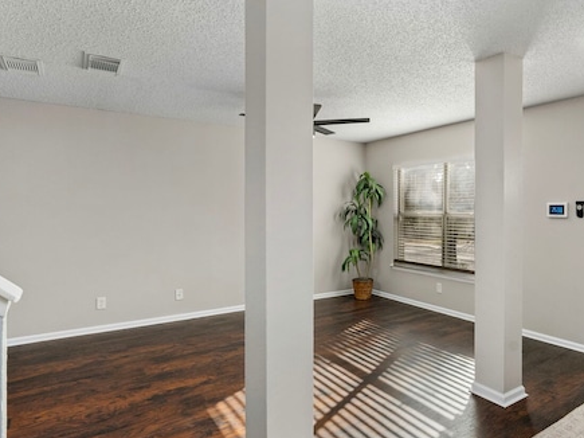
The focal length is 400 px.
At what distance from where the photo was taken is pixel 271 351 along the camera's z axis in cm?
181

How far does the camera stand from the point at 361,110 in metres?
4.46

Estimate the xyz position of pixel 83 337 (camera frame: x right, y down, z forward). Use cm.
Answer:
(-216, 125, 461)

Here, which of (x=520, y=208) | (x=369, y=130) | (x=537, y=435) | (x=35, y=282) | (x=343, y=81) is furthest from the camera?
(x=369, y=130)

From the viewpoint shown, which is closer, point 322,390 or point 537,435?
point 537,435

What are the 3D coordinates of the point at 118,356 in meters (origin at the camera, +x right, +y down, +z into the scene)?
(-1.57, 1.27, 4.01)

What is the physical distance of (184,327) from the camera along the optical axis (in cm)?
490

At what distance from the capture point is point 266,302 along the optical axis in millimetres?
1796

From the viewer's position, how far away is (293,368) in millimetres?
1856

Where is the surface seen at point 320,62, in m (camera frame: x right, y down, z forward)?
(0.23, -1.21, 3.07)

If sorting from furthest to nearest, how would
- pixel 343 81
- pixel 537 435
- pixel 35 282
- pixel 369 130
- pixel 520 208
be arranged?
1. pixel 369 130
2. pixel 35 282
3. pixel 343 81
4. pixel 520 208
5. pixel 537 435

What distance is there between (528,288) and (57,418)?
422 cm

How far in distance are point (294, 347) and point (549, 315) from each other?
3.29 metres

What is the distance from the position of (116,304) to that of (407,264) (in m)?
3.78

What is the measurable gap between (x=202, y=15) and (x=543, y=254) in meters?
3.77

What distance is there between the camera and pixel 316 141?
19.8 ft

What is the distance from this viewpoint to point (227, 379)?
3368mm

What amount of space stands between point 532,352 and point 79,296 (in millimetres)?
4701

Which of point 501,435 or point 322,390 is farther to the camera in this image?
point 322,390

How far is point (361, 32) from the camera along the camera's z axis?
250 centimetres

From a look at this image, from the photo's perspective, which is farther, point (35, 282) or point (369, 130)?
point (369, 130)

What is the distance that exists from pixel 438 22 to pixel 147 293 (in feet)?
14.0

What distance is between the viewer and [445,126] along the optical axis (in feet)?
16.5
